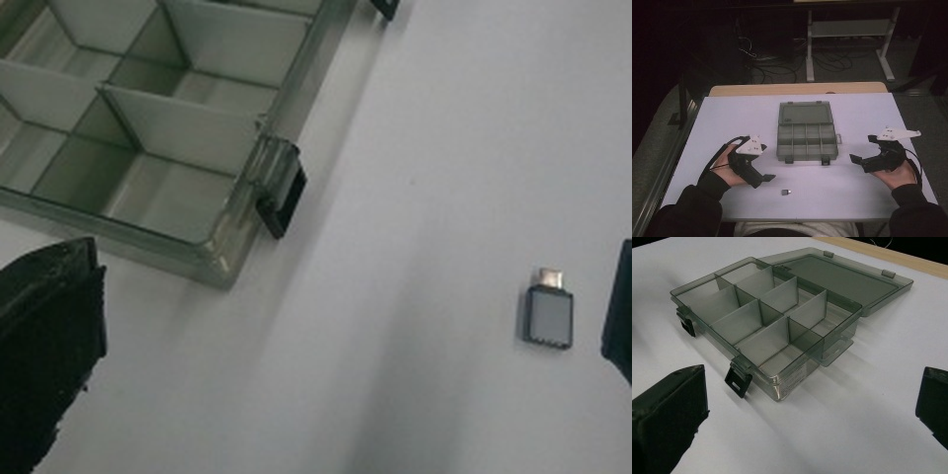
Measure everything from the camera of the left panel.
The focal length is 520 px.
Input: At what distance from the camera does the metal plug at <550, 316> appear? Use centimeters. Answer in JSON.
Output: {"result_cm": 17}
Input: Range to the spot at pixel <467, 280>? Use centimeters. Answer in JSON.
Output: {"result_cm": 19}
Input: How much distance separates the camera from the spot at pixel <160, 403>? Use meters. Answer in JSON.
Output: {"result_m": 0.17}
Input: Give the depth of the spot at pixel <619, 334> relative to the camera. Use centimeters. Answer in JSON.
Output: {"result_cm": 9}
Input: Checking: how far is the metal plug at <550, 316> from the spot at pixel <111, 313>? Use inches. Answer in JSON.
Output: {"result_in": 6}
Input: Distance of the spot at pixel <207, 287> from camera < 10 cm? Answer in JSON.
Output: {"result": false}
